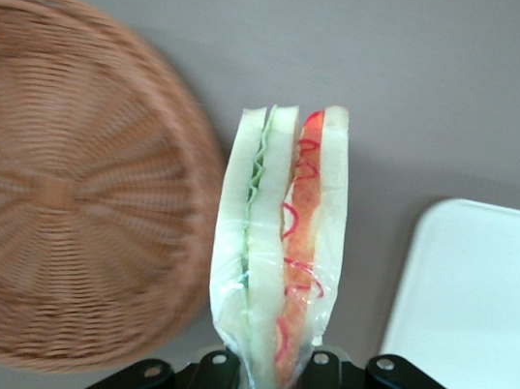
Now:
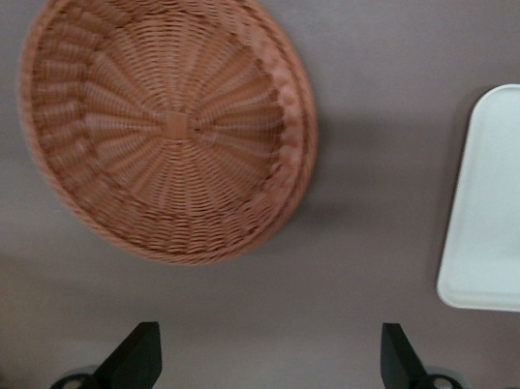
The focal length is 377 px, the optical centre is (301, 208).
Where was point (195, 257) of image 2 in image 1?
[52, 364]
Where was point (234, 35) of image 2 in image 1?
[143, 94]
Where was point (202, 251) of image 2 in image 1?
[65, 355]
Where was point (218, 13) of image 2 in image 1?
[121, 65]
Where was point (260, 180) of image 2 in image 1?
[159, 270]
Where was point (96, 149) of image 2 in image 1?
out of view
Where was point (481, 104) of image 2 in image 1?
[428, 213]
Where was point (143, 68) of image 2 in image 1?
[20, 115]
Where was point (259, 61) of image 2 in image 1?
[170, 130]
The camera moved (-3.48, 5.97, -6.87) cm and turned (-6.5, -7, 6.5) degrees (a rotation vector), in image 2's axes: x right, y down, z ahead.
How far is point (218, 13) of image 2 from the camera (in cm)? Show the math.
Same point in image 1: (121, 65)
Lens distortion: small
Corrected for the turn = (121, 65) rotated by (6.5, 7, -6.5) degrees = (151, 42)
Parallax in x = 151 − 218 = -67 px
Pixels from centre = 151 − 301 = -150 px
Depth = (focal length × move right − pixels from centre × move ahead) ÷ parallax = (377 × (-3.48) − (-150) × (-6.87)) ÷ (-67) = (-1311.96 − 1030.5) ÷ (-67) = -2342.46 ÷ (-67) = 35.0 cm
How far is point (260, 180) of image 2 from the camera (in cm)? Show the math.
Same point in image 1: (159, 270)
Lens distortion: small
Corrected for the turn = (159, 270) rotated by (6.5, 7, -6.5) degrees = (216, 238)
Parallax in y = 238 − 180 = 58 px
Pixels from centre = 238 − 208 = 30 px
Depth = (focal length × move down − pixels from centre × move ahead) ÷ parallax = (377 × 5.97 − 30 × (-6.87)) ÷ 58 = (2250.69 − (-206.1)) ÷ 58 = 2456.79 ÷ 58 = 42.4 cm
